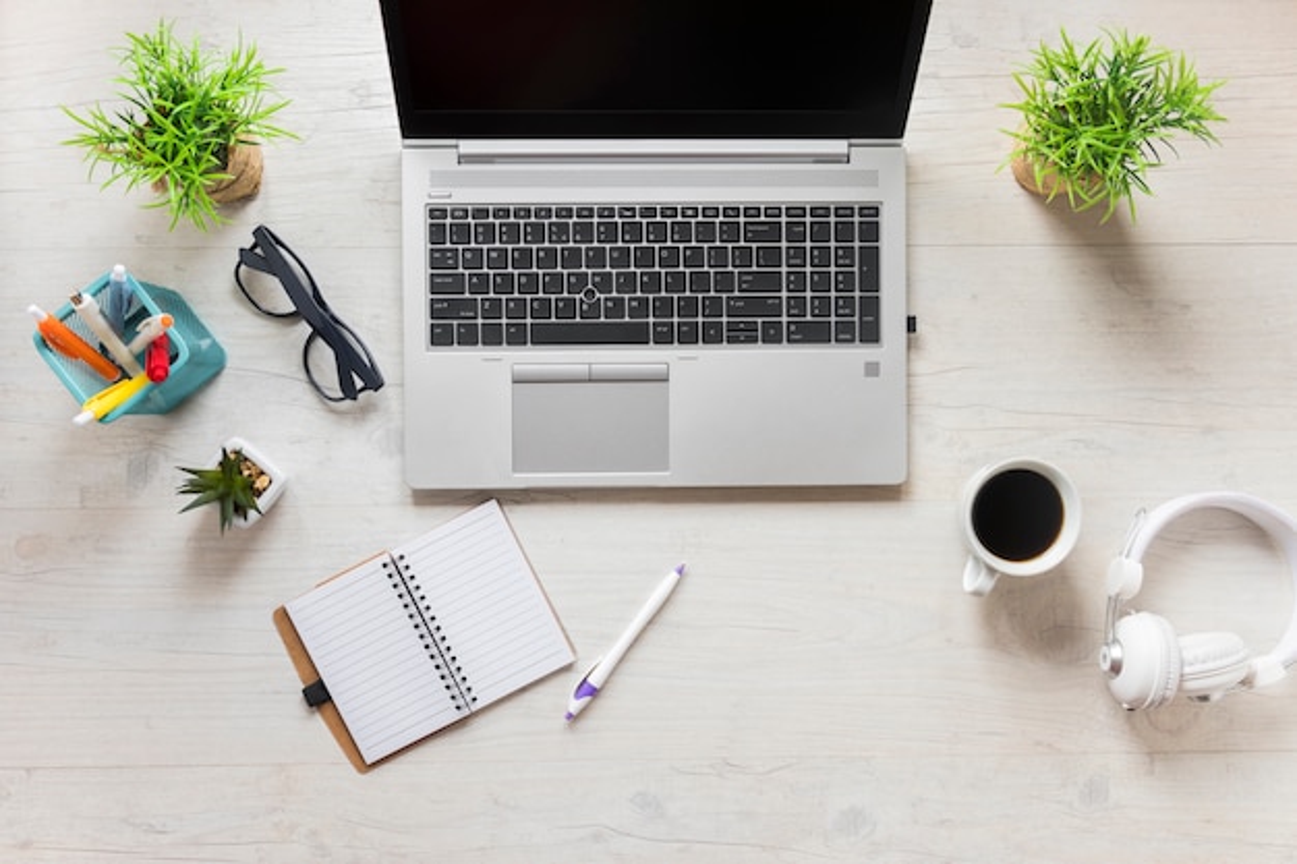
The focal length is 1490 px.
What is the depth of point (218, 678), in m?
1.072
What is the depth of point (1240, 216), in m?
1.104
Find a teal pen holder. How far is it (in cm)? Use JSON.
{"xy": [181, 338], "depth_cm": 101.7}
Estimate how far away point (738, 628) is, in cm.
108.1
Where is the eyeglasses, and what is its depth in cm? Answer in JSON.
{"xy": [309, 309], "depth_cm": 105.8}
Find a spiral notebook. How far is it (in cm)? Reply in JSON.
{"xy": [423, 635], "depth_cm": 107.7}
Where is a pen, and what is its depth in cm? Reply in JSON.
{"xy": [620, 647], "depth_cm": 107.2}
